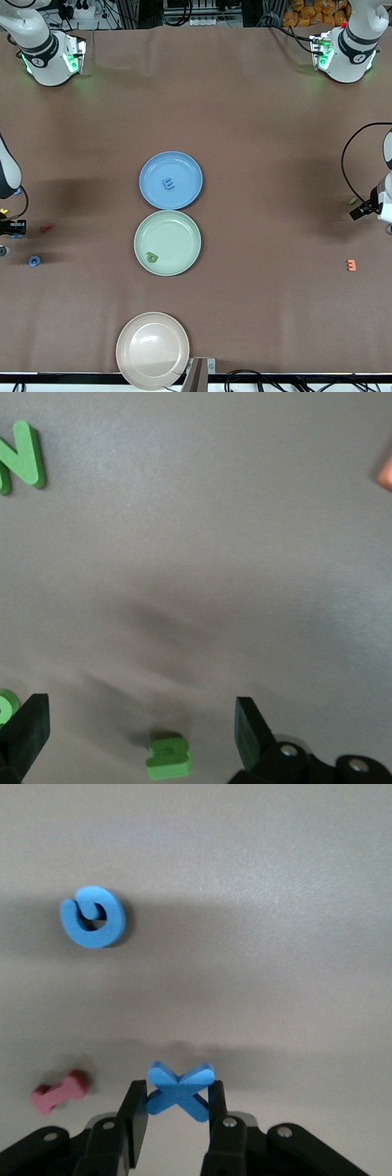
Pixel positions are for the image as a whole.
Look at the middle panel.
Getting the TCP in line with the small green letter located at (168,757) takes 0.014 m to the right and 0.031 m down.
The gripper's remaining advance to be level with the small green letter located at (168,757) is 0.009 m.
